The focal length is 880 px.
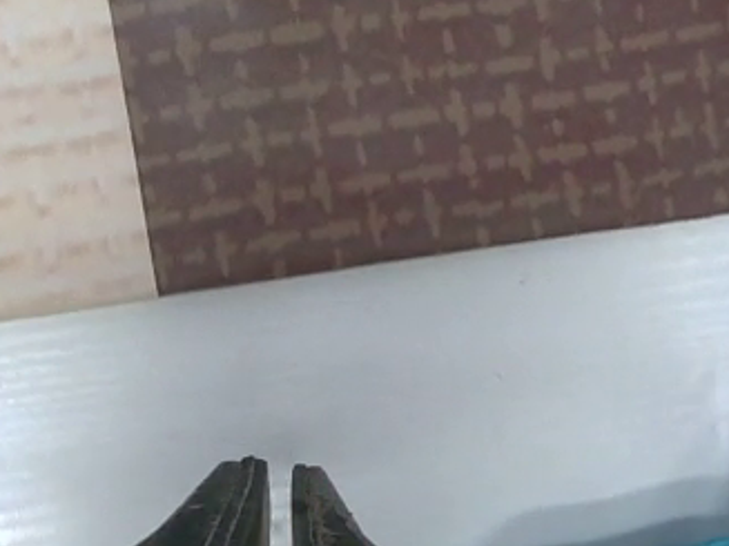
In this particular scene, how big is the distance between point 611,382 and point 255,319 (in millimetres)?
97

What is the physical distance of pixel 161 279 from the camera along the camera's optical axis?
20.1 cm

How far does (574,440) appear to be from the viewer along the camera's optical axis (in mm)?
234

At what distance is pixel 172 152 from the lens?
0.20 m

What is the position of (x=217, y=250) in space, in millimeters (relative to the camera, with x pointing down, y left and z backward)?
(-5, 35, -204)

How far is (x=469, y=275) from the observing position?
0.23m

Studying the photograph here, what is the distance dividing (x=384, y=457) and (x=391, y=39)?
0.10m

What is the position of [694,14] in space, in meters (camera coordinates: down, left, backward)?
(-0.064, -0.082, -0.233)

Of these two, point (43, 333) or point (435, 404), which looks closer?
point (43, 333)

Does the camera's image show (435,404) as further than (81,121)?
Yes

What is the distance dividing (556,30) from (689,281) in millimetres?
74

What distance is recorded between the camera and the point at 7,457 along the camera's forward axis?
200 millimetres

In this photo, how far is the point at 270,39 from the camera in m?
0.21

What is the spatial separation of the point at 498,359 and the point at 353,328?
4.0 centimetres

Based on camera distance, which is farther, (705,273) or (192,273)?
(705,273)

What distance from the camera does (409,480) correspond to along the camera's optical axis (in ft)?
0.73

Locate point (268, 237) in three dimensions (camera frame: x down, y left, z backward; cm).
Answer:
(-0.8, 2.3, -20.7)

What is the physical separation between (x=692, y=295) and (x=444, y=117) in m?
0.08

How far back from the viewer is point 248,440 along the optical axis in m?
0.21

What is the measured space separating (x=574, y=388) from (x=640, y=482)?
0.04 meters

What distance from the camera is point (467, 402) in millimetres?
226
